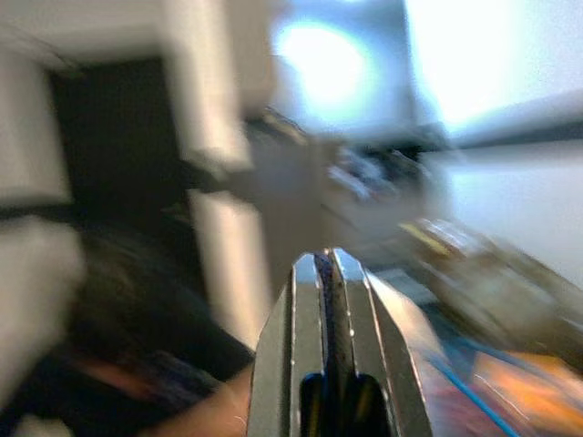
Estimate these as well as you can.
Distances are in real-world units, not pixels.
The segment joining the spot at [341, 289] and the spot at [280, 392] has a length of 1 inch.
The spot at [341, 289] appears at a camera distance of 3 inches.
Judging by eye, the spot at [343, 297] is 3 inches from the camera.
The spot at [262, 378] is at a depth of 3 inches.
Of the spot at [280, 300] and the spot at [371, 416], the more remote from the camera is the spot at [280, 300].
